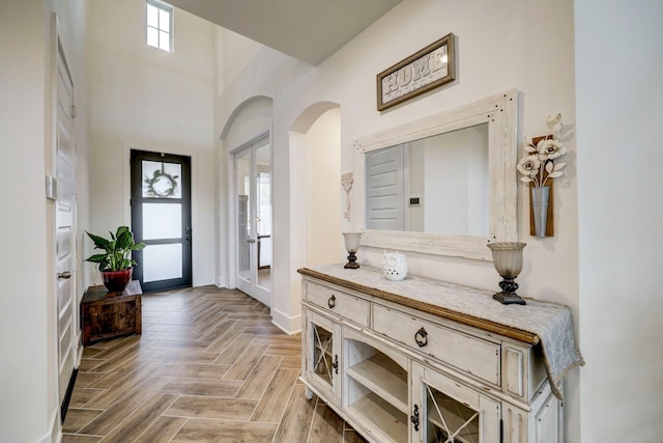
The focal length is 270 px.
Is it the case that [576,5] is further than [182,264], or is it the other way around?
[182,264]

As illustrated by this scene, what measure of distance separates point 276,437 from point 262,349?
113 cm

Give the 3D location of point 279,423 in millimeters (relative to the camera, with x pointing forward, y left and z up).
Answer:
(1748, 335, -1292)

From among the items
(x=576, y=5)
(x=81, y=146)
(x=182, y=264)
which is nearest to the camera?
(x=576, y=5)

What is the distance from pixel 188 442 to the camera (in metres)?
1.60

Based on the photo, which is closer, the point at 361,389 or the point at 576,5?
the point at 576,5

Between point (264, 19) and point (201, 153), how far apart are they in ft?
11.9

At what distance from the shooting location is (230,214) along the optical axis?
4840mm

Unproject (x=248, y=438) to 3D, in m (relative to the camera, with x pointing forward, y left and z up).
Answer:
(1.63, 0.50, -1.29)

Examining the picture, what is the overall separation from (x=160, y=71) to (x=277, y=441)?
214 inches

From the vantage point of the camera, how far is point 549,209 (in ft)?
3.74

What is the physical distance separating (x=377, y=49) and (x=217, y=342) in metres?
3.03

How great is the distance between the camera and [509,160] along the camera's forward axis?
1.25 metres

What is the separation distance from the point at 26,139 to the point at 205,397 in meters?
1.90

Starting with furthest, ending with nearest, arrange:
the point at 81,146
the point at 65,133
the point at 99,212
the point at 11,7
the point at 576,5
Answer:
the point at 99,212, the point at 81,146, the point at 65,133, the point at 11,7, the point at 576,5

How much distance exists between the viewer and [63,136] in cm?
211

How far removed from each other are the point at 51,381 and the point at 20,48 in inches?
67.5

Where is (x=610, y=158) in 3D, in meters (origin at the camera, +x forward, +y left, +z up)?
(1.14, -1.17, 0.26)

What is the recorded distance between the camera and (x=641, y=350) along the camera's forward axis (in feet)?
4.01

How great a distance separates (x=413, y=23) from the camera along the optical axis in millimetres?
1688

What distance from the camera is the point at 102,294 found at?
3.03 m

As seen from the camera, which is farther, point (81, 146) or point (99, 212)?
point (99, 212)

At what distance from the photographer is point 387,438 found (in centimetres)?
137
